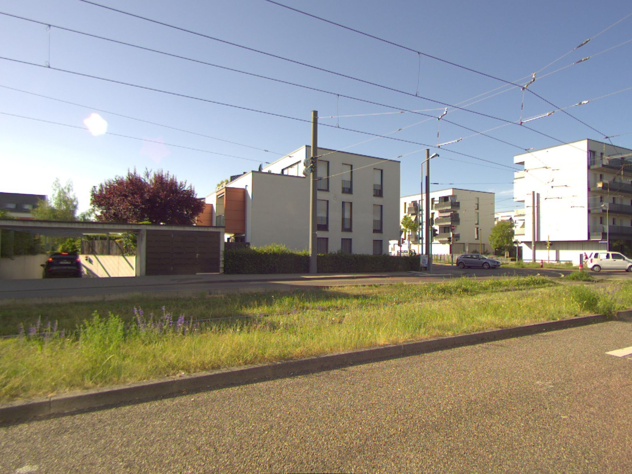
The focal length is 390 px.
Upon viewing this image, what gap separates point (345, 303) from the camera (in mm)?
10445

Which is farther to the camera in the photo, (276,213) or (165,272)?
(276,213)

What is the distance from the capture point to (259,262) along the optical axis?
23.0m

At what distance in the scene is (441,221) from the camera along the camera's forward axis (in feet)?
248

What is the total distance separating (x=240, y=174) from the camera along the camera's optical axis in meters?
28.9

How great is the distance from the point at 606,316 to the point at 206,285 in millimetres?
12070

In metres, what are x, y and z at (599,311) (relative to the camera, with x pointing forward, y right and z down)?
(8.11, 5.97, 1.52)

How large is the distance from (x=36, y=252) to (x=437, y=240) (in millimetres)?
65976

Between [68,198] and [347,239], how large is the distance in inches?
1577

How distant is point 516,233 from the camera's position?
201 ft

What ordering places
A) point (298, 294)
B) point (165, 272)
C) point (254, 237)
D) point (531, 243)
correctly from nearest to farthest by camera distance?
point (298, 294) → point (165, 272) → point (254, 237) → point (531, 243)

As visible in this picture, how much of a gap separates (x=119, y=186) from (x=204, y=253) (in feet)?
33.9

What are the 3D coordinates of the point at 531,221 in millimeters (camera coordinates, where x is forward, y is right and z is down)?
(58445, 32597, -2334)

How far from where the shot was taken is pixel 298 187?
2889cm

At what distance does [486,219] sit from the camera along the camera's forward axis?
79.6 metres

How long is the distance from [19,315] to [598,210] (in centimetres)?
6500

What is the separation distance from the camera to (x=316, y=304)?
10.1 m

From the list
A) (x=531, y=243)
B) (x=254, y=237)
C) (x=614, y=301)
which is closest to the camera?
(x=614, y=301)

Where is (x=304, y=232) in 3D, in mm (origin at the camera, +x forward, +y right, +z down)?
(29041, -871, -334)

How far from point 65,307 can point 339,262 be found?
722 inches

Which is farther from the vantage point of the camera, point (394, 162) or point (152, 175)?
point (394, 162)

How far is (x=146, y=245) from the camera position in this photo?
20.3 meters
